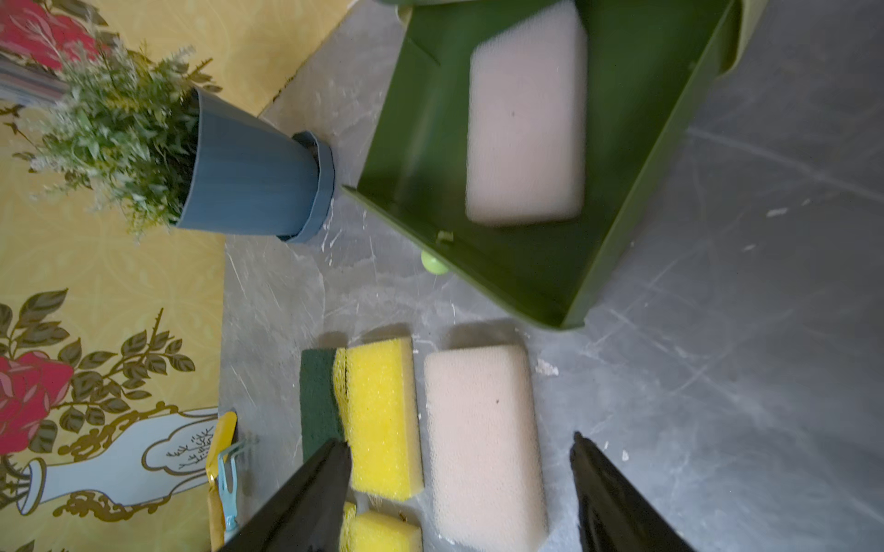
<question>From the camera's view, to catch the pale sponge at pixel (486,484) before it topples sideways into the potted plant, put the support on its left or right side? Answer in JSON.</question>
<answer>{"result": "left"}</answer>
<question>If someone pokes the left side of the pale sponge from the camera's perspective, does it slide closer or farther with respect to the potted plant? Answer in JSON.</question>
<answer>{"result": "farther"}</answer>
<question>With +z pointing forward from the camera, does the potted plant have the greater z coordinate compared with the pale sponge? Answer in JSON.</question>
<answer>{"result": "yes"}</answer>
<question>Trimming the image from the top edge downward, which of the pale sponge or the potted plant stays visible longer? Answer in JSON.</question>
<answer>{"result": "the pale sponge"}</answer>
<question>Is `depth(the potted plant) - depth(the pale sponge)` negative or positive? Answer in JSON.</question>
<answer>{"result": "positive"}</answer>
